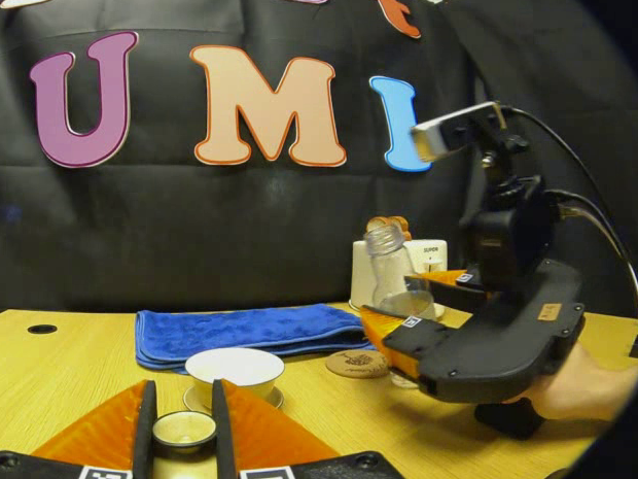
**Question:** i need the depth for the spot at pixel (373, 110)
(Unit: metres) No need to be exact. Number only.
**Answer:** 0.81

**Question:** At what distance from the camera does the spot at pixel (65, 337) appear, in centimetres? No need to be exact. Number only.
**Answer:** 37

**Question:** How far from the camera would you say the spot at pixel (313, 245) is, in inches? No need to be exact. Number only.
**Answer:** 29

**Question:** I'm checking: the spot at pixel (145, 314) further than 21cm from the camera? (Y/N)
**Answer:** Y

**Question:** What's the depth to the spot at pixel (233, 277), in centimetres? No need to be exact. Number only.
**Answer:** 66

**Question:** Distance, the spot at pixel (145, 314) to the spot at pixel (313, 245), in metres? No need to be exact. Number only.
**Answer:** 0.41

